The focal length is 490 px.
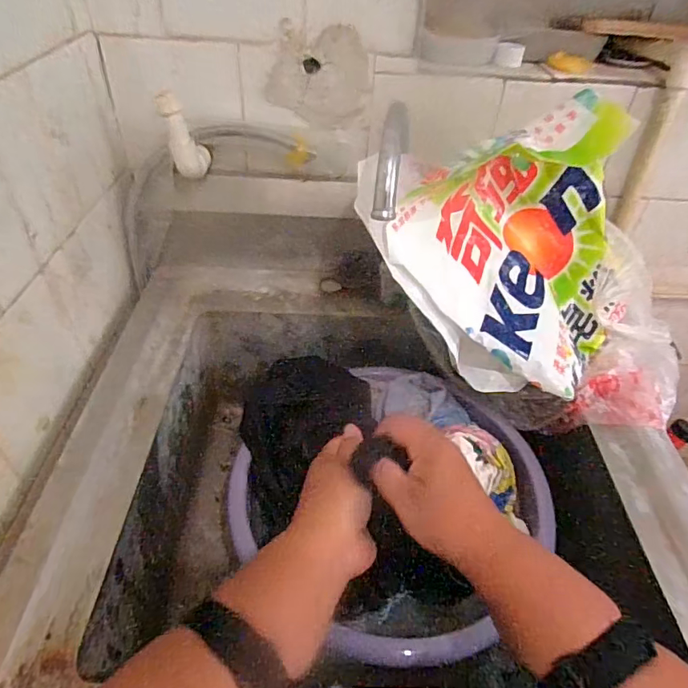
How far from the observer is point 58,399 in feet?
1.642

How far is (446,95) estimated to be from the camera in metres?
0.573

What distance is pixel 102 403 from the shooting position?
1.602 ft

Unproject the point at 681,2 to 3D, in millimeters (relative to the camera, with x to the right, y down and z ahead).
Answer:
(417, -422, 609)

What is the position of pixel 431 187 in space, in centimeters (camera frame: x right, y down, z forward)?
(8.8, -15.9, 50.1)

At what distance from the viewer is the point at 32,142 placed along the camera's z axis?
44.1cm

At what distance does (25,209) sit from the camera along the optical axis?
0.436 metres

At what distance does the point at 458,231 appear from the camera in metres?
0.528

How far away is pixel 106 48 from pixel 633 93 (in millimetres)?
587

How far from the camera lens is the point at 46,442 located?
18.90 inches

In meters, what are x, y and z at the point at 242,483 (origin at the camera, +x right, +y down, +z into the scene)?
(-0.105, 0.144, 0.512)

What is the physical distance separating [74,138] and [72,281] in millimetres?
145

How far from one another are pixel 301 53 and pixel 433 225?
0.243 meters

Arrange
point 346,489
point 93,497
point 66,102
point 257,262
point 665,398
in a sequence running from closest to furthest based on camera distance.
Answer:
point 346,489, point 93,497, point 66,102, point 665,398, point 257,262

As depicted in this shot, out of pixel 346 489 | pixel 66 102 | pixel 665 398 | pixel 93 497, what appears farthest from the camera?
pixel 665 398

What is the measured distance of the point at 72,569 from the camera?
37.7 cm

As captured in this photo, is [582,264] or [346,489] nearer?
[346,489]

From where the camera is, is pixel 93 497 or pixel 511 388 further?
pixel 511 388

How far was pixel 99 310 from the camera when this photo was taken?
0.578m

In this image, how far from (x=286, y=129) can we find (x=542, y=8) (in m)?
0.318

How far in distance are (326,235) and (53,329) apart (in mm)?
341

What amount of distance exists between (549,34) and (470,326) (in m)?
0.364

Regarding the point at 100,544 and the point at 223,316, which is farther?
the point at 223,316
